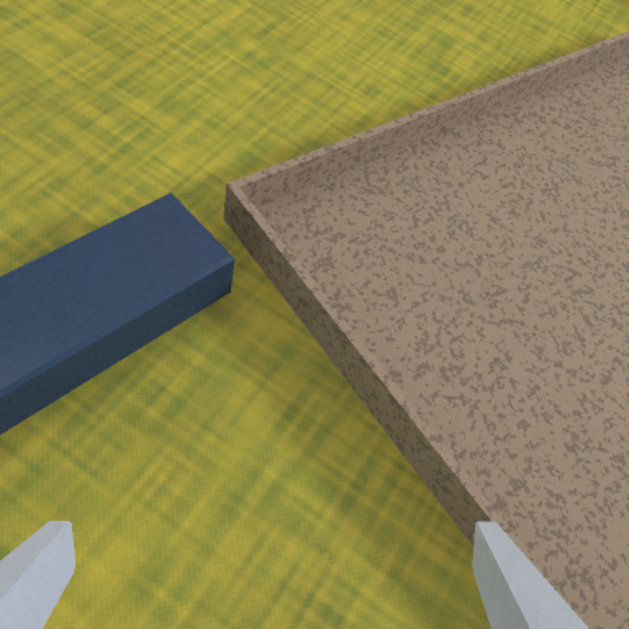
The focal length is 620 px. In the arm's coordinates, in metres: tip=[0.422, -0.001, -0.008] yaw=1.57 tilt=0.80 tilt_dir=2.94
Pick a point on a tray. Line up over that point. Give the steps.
Tray: pixel (547, 313)
Where the gripper would land if lowered straight down: (239, 599)
Offset right in the picture ≈ 0.122 m
Offset up in the picture ≈ 0.113 m
Picture right, in the arm's axes = (cos(yaw), sin(yaw)) = (cos(1.57), sin(1.57)) = (0.001, 1.000)
Picture up, in the arm's axes = (-sin(yaw), cos(yaw)) = (-1.000, 0.001)
Move = offset right × picture right + offset up × picture up = 0.122 × (0.001, 1.000) + 0.113 × (-1.000, 0.001) = (-0.113, 0.122) m
Goal = tip + move = (0.422, -0.001) + (-0.113, 0.122) = (0.309, 0.121) m
Distance to move = √((-0.113)² + 0.122²) = 0.166 m
Lined up already (within 0.02 m)? 0.166 ≥ 0.02, so no
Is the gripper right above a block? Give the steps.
Block: pixel (61, 320)
Where the gripper would land if lowered straight down: (239, 599)
Offset right in the picture ≈ -0.063 m
Offset up in the picture ≈ 0.076 m
Picture right, in the arm's axes = (cos(yaw), sin(yaw)) = (cos(1.57), sin(1.57)) = (0.001, 1.000)
Picture up, in the arm's axes = (-sin(yaw), cos(yaw)) = (-1.000, 0.001)
Move = offset right × picture right + offset up × picture up = -0.063 × (0.001, 1.000) + 0.076 × (-1.000, 0.001) = (-0.076, -0.063) m
Goal = tip + move = (0.422, -0.001) + (-0.076, -0.063) = (0.346, -0.064) m
Distance to move = √((-0.076)² + (-0.063)²) = 0.099 m
Lined up (within 0.02 m)? 0.099 ≥ 0.02, so no
